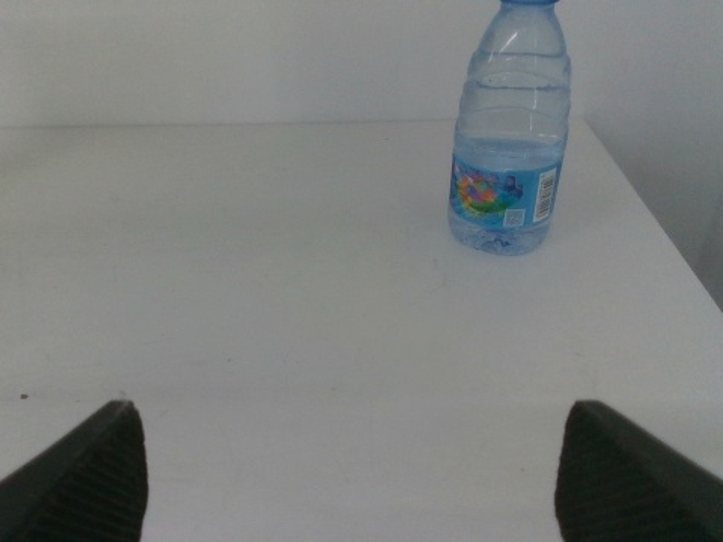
(1) How far does the point at (297,51) lie from the point of view of this shot in inches? Just the number.
Solution: 22.9
(2) From where the camera is, is the point at (285,354) the more distant one compared to the point at (369,176)?
Solution: no
(3) From the camera, how far is the point at (520,158) in inches? Just the number.
Solution: 15.9
(4) I'd like the distance from the camera to the point at (277,514). Use inches. Just the number.
Solution: 11.2
